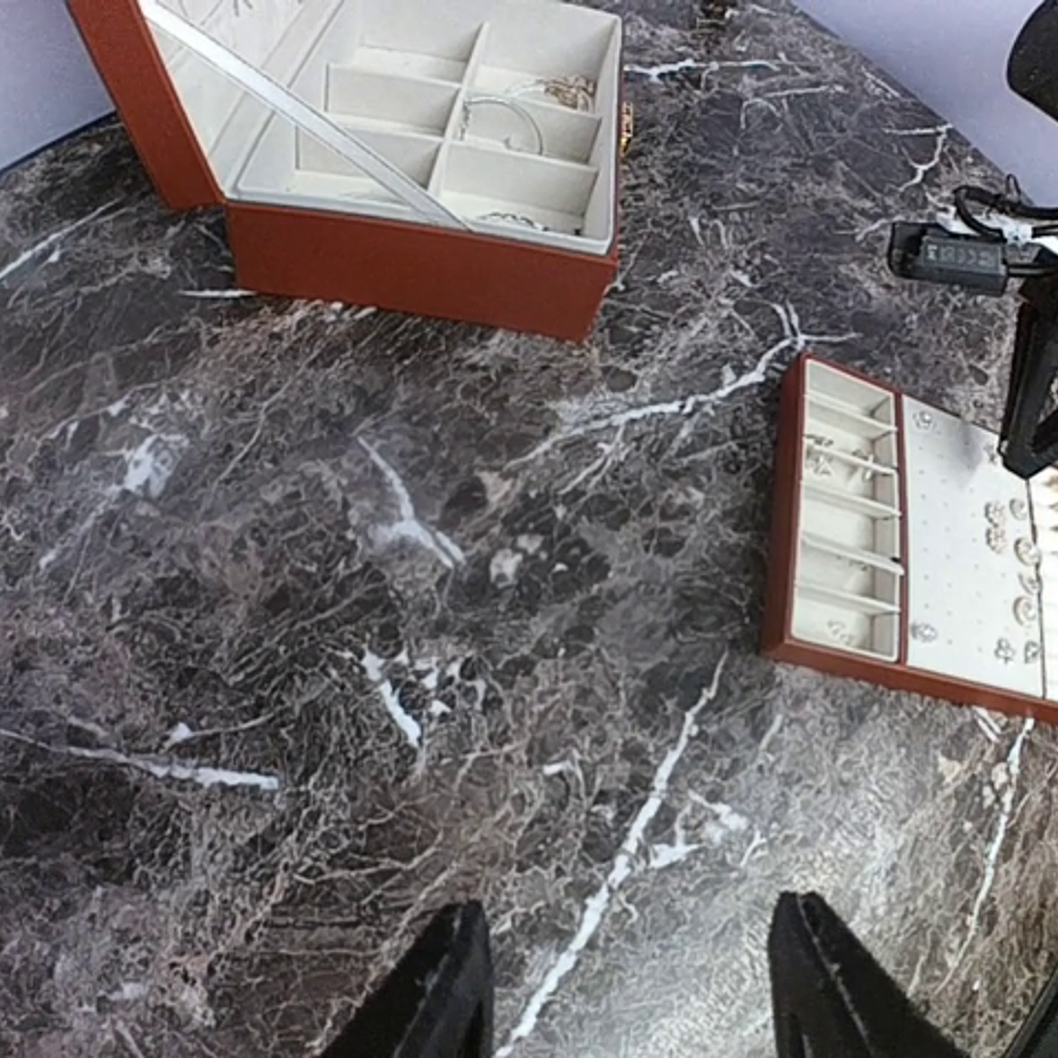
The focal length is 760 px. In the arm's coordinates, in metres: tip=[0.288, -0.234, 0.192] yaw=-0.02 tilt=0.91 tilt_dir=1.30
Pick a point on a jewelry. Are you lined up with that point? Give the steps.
Jewelry: at (474, 100)
Going straight down, the gripper lands at: (482, 895)
Gap right in the image ≈ -0.040 m
Gap up in the image ≈ 0.387 m
Image right, in the arm's axes = (cos(yaw), sin(yaw)) = (cos(-0.02), sin(-0.02)) = (1.000, -0.020)
Image up, in the arm's axes = (-sin(yaw), cos(yaw)) = (0.020, 1.000)
Move = gap right × image right + gap up × image up = -0.040 × (1.000, -0.020) + 0.387 × (0.020, 1.000) = (-0.032, 0.388) m
Goal = tip + move = (0.288, -0.234) + (-0.032, 0.388) = (0.256, 0.154) m
Length of the move = √((-0.032)² + 0.388²) = 0.389 m
Lined up (within 0.02 m)? 0.389 ≥ 0.02, so no
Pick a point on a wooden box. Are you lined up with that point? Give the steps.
Wooden box: at (935, 574)
Going straight down, the gripper lands at: (482, 895)
Gap right in the image ≈ 0.200 m
Gap up in the image ≈ 0.136 m
Image right, in the arm's axes = (cos(yaw), sin(yaw)) = (cos(-0.02), sin(-0.02)) = (1.000, -0.020)
Image up, in the arm's axes = (-sin(yaw), cos(yaw)) = (0.020, 1.000)
Move = gap right × image right + gap up × image up = 0.200 × (1.000, -0.020) + 0.136 × (0.020, 1.000) = (0.203, 0.132) m
Goal = tip + move = (0.288, -0.234) + (0.203, 0.132) = (0.491, -0.102) m
Length of the move = √(0.203² + 0.132²) = 0.242 m
Lined up (within 0.02 m)? 0.242 ≥ 0.02, so no
